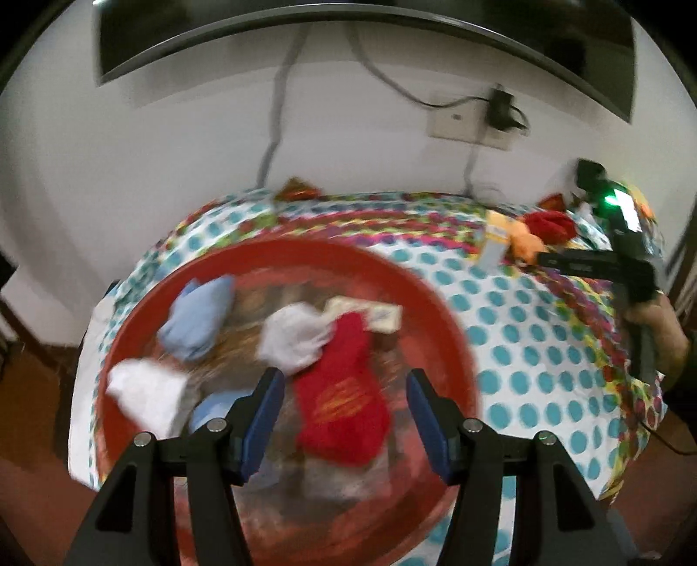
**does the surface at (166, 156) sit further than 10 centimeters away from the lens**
Yes.

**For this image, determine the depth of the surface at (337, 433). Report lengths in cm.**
Roughly 14.5 centimeters.

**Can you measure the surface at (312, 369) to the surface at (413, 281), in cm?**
Roughly 12.5 centimeters.

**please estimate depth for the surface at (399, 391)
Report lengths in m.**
Roughly 0.208 meters.

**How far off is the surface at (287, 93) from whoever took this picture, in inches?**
Roughly 12.3 inches.

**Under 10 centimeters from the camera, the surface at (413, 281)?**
No.

